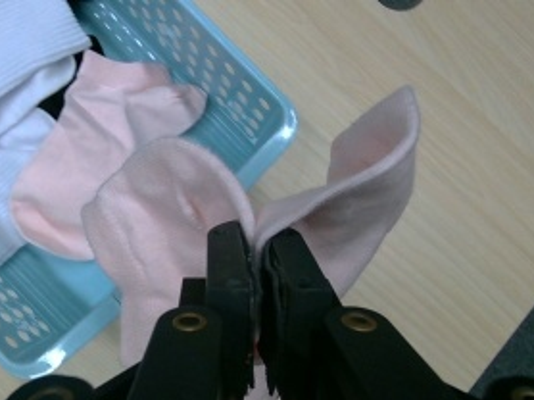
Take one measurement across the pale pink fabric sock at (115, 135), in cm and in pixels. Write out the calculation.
Actual span ~ 15.1 cm
Endpoints: (54, 252), (154, 63)
Apparent span = sqrt((154 - 54)**2 + (252 - 63)**2) = 214 px
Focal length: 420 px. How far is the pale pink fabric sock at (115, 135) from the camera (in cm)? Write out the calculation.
Distance from the camera = focal length * actual span / apparent span = 420 * 15.1 / 214 = 29.6 cm
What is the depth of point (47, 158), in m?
0.272
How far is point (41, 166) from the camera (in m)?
0.273
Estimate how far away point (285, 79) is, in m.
0.324
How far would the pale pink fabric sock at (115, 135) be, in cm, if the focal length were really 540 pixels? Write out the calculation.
Distance from the camera = focal length * actual span / apparent span = 540 * 15.1 / 214 = 38.1 cm
